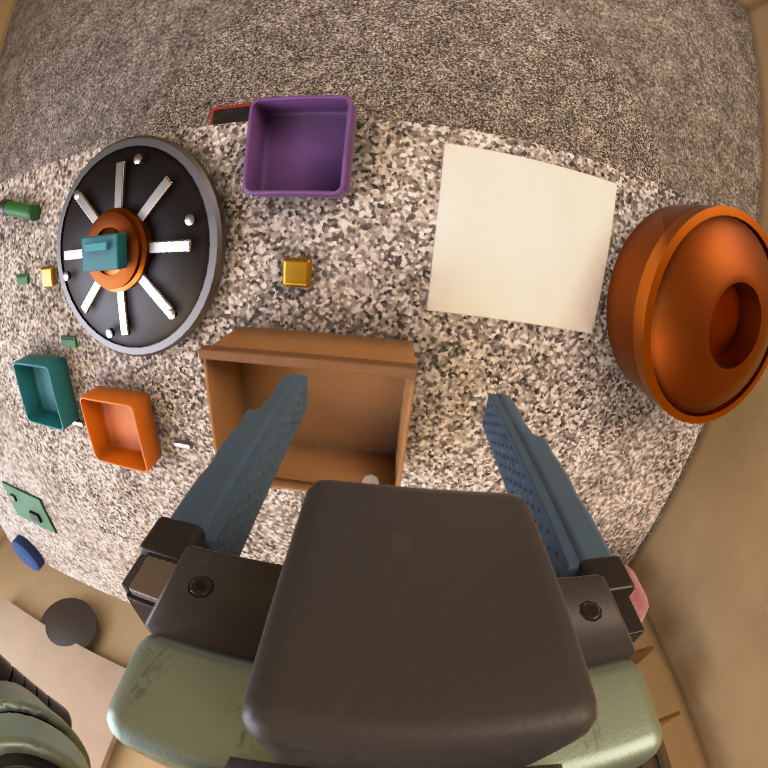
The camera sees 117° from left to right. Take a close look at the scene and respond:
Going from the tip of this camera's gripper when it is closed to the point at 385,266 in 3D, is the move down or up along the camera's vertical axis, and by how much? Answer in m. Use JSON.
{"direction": "up", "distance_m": 0.130}

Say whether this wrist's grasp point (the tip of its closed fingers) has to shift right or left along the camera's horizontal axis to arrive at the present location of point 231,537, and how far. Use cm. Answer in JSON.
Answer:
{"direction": "left", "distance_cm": 4.3}

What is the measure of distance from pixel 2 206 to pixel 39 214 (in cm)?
8.8

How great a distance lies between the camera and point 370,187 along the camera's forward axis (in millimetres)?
346

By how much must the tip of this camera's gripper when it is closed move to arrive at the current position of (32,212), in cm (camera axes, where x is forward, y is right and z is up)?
(15.8, -50.5, 25.1)

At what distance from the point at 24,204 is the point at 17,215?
0.82 inches

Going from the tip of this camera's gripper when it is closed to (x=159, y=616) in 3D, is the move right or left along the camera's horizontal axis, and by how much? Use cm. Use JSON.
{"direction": "left", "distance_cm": 4.1}

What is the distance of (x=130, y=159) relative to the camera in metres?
0.308

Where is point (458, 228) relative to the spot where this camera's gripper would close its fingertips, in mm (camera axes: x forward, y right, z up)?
(188, 70, 166)

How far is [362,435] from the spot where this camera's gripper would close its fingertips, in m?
0.291

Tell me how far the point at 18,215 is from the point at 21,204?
17 mm

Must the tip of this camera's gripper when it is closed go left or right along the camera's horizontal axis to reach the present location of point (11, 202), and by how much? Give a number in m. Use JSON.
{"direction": "left", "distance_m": 0.567}

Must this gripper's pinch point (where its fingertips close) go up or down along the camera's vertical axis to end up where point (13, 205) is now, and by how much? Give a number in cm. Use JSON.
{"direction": "up", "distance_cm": 27.2}

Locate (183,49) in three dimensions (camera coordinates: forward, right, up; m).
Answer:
(0.786, -0.683, 1.140)

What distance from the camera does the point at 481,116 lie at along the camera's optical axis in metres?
0.894

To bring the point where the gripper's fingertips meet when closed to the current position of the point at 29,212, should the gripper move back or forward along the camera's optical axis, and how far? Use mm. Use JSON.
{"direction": "forward", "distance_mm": 153}

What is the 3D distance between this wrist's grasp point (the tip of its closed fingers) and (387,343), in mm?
226

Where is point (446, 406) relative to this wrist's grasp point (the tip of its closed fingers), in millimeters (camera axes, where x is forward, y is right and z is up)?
(271, 68, -19)

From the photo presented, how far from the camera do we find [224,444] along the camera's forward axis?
4.24 inches

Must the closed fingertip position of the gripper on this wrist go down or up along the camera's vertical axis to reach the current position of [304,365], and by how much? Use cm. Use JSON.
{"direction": "up", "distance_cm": 2.3}
